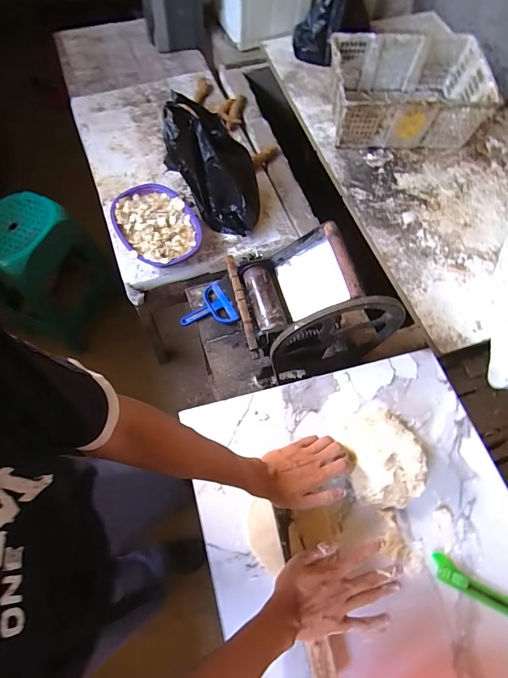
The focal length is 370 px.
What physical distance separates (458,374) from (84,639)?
3.603ft

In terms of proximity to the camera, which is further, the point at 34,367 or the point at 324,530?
the point at 324,530

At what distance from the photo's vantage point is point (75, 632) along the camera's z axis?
1.369 feet

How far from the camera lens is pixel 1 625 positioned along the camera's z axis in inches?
11.13

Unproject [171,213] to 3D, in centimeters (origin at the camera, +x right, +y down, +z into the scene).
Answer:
(-24.7, -35.9, 109.0)

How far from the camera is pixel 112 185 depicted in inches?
47.69

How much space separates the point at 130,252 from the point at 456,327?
2.973ft

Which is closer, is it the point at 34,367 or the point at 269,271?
the point at 34,367

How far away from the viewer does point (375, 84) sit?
1.406 meters

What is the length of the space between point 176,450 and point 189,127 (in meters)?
0.865

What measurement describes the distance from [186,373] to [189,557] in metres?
0.675

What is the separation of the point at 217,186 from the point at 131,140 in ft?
1.687

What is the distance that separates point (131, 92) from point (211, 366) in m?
1.183

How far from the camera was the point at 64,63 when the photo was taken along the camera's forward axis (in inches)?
60.41

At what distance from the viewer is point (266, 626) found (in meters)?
0.415

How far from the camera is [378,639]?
1.655 ft

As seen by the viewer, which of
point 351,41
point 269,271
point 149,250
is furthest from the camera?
point 351,41

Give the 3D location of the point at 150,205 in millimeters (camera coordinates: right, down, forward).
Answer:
(-311, -387, 1102)

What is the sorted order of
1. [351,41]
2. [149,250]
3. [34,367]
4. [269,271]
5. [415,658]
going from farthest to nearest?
[351,41] > [149,250] > [269,271] > [415,658] > [34,367]

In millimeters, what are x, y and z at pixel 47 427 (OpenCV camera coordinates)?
(-166, 72, 281)

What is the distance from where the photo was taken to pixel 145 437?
384 millimetres

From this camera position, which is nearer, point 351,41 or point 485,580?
point 485,580

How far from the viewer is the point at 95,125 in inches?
52.90
